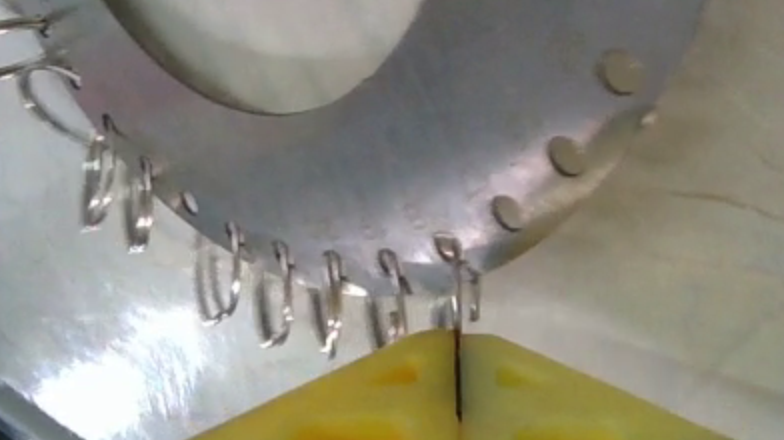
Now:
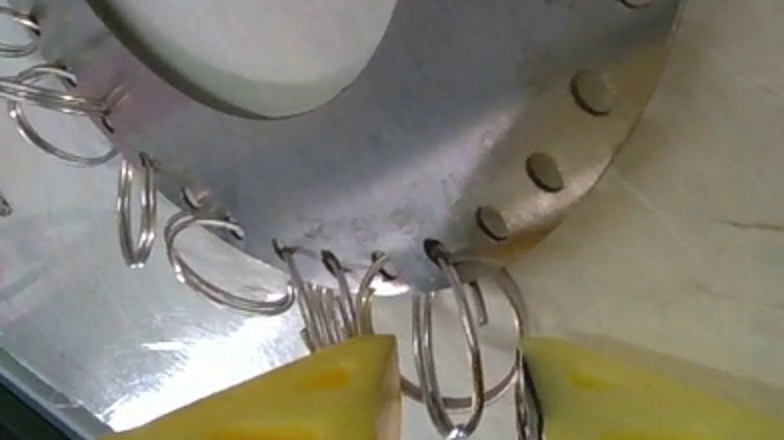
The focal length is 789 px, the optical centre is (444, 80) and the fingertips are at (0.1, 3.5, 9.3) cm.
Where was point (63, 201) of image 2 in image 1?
[17, 169]
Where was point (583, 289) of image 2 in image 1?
[541, 255]
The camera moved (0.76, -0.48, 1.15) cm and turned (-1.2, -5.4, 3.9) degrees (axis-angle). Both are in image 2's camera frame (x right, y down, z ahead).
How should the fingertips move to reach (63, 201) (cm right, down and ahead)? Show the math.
In image 1: (17, 169)
Lens distortion: small
Without the rotation = (17, 169) rotated by (1.2, 5.4, -3.9) degrees = (116, 174)
Parallax in x = 116 - 63 = 53 px
Pixels from centre = 116 - 444 = -328 px
Depth = (focal length * move right - pixels from centre * move ahead) / parallax = (789 * 0.76 - (-328) * 1.15) / 53 = (599.64 - (-377.2)) / 53 = 976.84 / 53 = 18.4 cm
Right of the camera = (x - centre x) * depth / focal length = (63 - 444) * 18.4 / 789 = -8.9 cm
Down from the camera = (y - centre y) * depth / focal length = (201 - 80) * 18.4 / 789 = 2.8 cm
Offset = (right, down, depth) - fingertips = (-8.9, 2.8, 18.4) - (0.1, 3.5, 9.3) = (-9.0, -0.7, 9.1) cm
Between the fingers? no
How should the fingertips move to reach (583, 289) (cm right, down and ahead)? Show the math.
In image 1: (541, 255)
Lens distortion: small
Without the rotation = (541, 255) rotated by (1.2, 5.4, -3.9) degrees = (628, 231)
Parallax in y = 231 - 289 = -58 px
Pixels from centre = 231 - 80 = 151 px
Depth = (focal length * move down - pixels from centre * move ahead) / parallax = (789 * (-0.48) - 151 * 1.15) / (-58) = (-378.72 - 173.65) / (-58) = -552.37 / (-58) = 9.5 cm
Right of the camera = (x - centre x) * depth / focal length = (583 - 444) * 9.5 / 789 = 1.7 cm
Down from the camera = (y - centre y) * depth / focal length = (289 - 80) * 9.5 / 789 = 2.5 cm
Offset = (right, down, depth) - fingertips = (1.7, 2.5, 9.5) - (0.1, 3.5, 9.3) = (1.6, -1.0, 0.2) cm
Between the fingers? maybe
